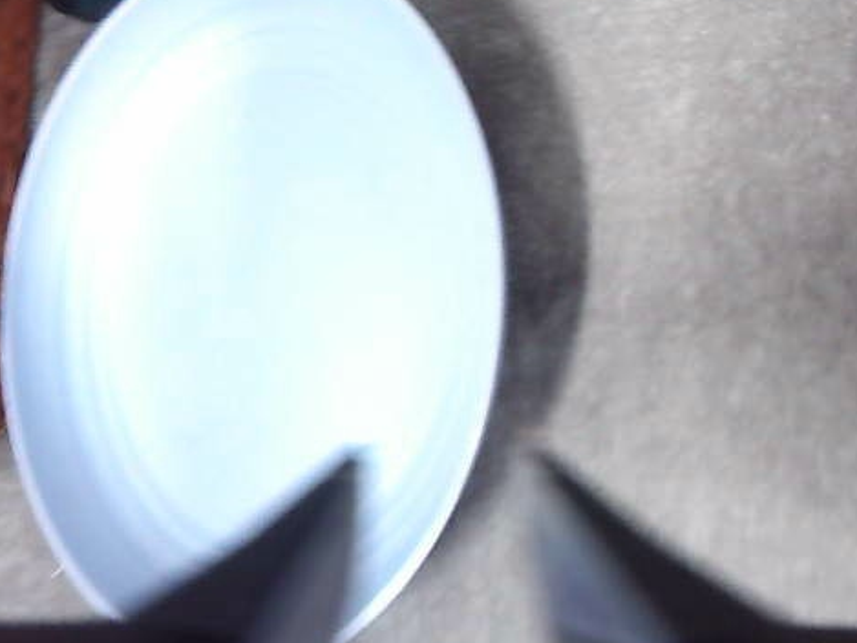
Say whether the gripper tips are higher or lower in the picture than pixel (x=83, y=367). lower
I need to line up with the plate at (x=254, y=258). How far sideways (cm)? left 6.0 cm
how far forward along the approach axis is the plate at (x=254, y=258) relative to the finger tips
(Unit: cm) 13.8 cm
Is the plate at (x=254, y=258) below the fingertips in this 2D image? no
